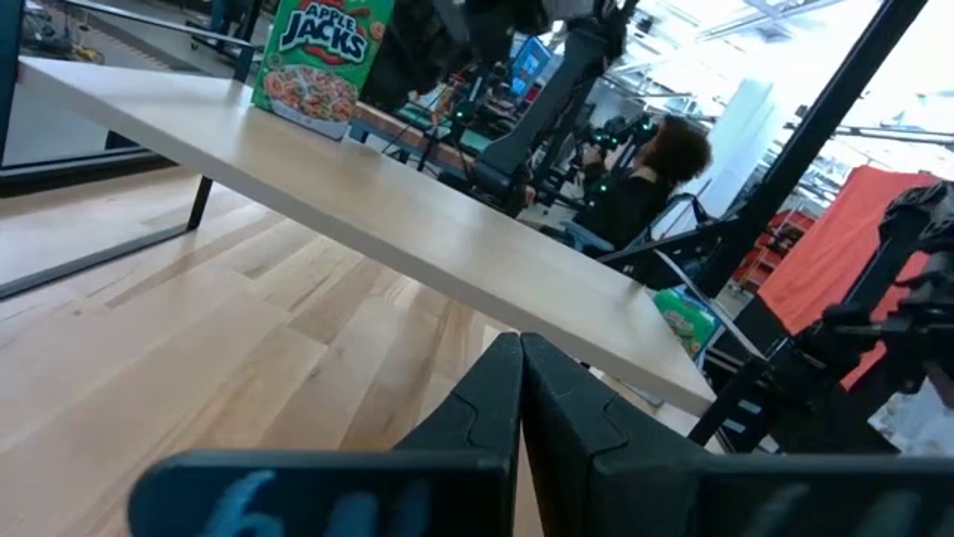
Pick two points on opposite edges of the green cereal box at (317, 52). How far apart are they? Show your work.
Physical size ≈ 7.9 cm
Edges: (269, 34), (369, 71)
Size in pixels = √((369 - 269)² + (71 - 34)²) = 107 px
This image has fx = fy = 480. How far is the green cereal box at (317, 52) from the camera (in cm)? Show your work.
Depth = focal length · physical size / size in pixels = 480 · 7.9 / 107 = 35.4 cm
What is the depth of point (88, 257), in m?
0.36
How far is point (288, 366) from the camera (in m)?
0.35
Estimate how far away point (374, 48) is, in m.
0.35
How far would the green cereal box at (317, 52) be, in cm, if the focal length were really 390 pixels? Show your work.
Depth = focal length · physical size / size in pixels = 390 · 7.9 / 107 = 28.8 cm
